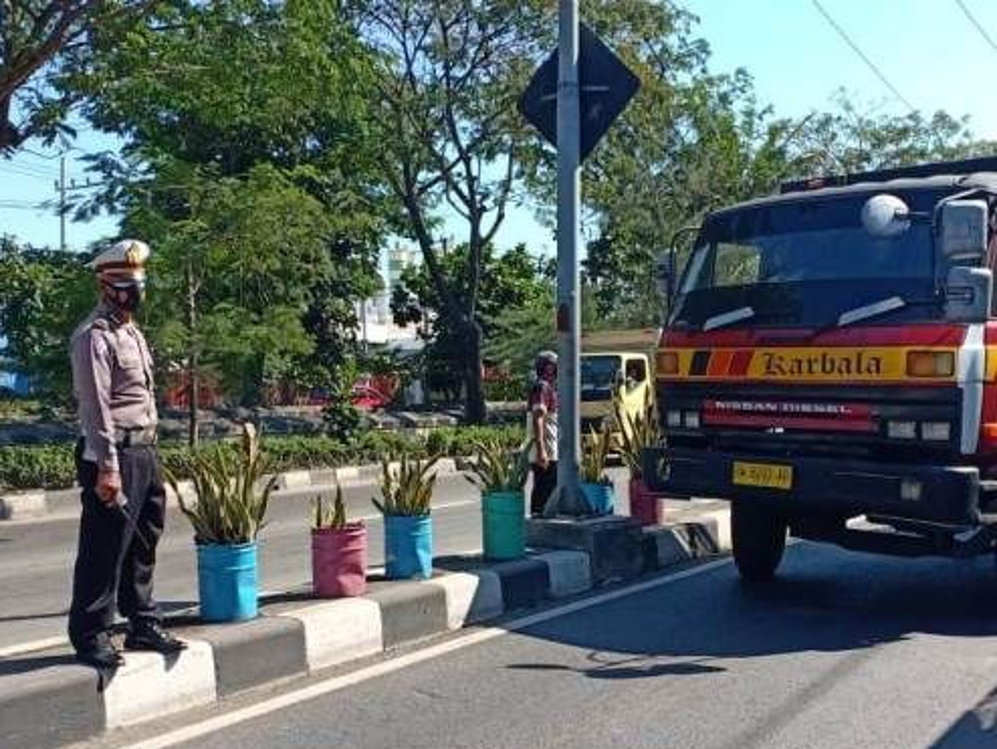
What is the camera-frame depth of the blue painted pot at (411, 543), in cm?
790.6
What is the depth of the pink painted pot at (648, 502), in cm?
1040.6
